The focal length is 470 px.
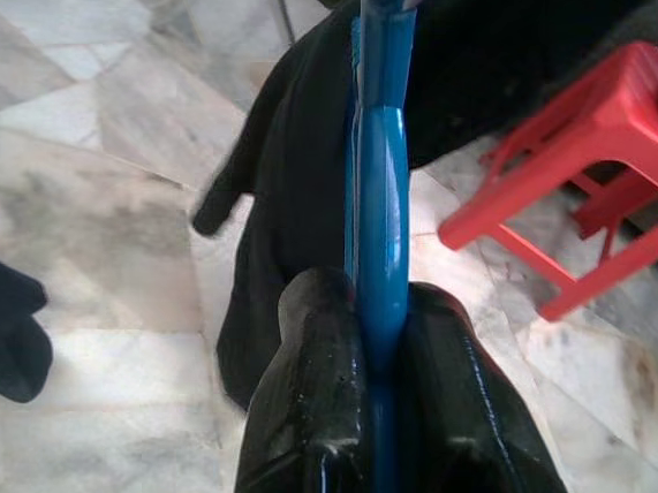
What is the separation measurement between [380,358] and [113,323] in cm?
73.9

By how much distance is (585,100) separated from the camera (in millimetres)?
835

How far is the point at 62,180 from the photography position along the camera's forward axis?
2.624 feet

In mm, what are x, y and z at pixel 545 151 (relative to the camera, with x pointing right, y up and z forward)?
(387, 170, 826)

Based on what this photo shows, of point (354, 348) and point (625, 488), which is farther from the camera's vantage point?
point (625, 488)

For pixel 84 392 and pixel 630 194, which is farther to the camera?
pixel 630 194

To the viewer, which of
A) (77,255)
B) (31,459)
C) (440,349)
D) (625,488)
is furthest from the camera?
(625,488)

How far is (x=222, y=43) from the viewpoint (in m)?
1.049

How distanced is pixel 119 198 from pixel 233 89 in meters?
0.356

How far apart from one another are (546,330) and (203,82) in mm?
920

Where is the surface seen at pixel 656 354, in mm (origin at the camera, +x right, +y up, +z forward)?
(783, -258, 1099)

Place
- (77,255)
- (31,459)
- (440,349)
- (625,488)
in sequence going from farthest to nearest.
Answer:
(625,488) → (77,255) → (31,459) → (440,349)

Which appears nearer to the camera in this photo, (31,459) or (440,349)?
(440,349)

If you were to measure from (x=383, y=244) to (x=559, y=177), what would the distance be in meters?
0.852

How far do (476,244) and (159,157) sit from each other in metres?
0.703

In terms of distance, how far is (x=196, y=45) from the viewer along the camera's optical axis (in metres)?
1.021

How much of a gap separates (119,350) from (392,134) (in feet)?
2.390

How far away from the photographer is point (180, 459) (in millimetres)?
668

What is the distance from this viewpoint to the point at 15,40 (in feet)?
2.897

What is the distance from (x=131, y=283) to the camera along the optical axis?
2.476 feet

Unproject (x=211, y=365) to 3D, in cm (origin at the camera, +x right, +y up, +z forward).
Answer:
(-18.8, -19.1, 73.7)

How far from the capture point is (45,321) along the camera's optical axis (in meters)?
0.689

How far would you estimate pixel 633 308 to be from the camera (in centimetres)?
114.3
